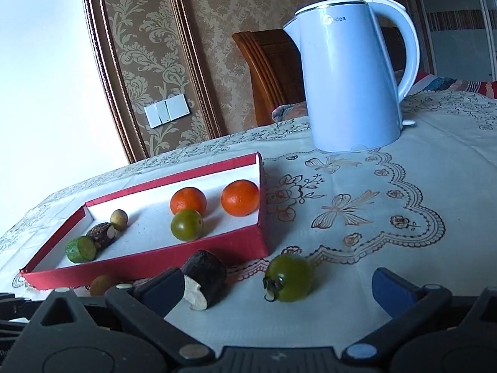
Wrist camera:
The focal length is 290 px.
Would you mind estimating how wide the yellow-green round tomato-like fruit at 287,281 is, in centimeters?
approximately 3.2 cm
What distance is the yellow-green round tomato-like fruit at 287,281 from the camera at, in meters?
approximately 0.176 m
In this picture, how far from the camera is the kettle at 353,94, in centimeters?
approximately 38.1 cm
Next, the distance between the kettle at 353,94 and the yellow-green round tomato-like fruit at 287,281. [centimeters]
approximately 30.6 cm
